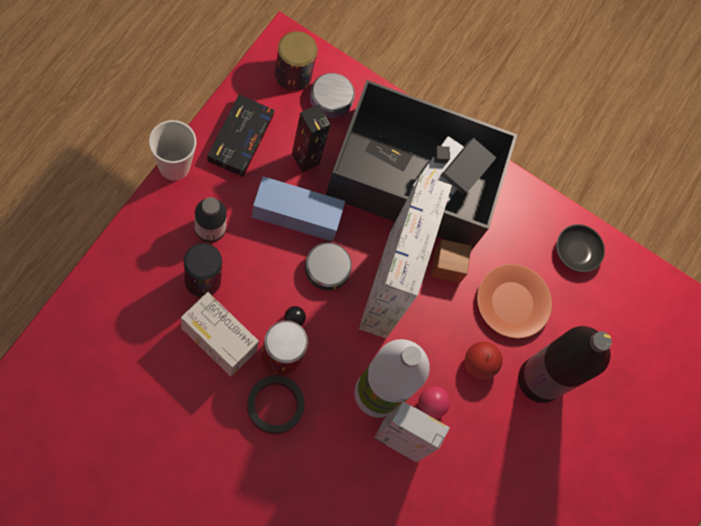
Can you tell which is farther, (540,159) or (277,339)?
(540,159)

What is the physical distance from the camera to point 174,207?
1.92 metres

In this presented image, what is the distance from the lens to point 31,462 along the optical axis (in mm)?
1742

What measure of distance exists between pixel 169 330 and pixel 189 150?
0.33m

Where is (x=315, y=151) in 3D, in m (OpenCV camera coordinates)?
(-0.065, -0.206, 1.895)

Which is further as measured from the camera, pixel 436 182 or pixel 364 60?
pixel 364 60

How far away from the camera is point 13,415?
1.76 meters

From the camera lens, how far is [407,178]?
1995 millimetres

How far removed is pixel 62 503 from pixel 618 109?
1.96 m

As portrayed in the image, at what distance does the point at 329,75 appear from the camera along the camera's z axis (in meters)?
2.00

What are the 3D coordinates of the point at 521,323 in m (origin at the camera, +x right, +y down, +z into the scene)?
(0.322, 0.113, 1.934)

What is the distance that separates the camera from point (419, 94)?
9.512 feet

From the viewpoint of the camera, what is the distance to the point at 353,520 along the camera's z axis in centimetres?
178.7

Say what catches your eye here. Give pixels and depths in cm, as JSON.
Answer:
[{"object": "block", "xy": [468, 166], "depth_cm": 189.5}]

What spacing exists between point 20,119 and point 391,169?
1.21 m

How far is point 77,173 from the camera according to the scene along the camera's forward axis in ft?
8.83

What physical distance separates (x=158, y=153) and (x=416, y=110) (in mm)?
491

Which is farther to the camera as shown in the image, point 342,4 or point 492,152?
point 342,4
